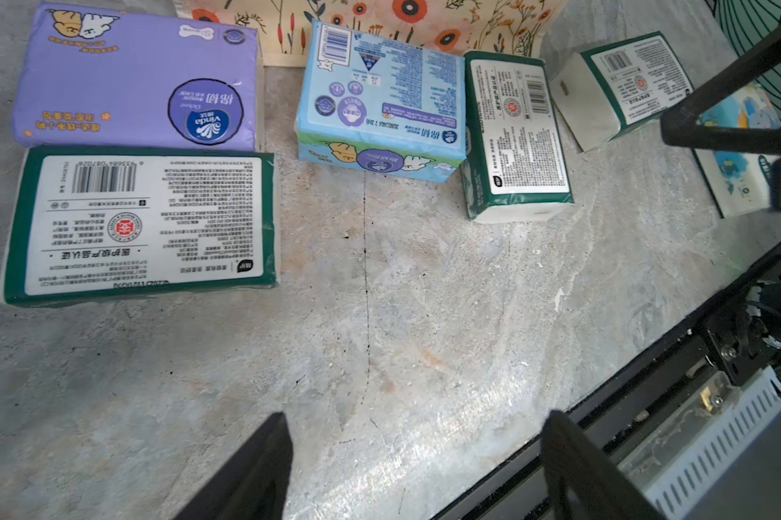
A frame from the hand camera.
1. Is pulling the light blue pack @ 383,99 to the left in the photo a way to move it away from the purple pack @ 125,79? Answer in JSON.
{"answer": "no"}
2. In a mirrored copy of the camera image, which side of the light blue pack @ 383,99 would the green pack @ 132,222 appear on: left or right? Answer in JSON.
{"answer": "right"}
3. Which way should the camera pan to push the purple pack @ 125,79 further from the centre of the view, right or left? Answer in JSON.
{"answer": "right"}
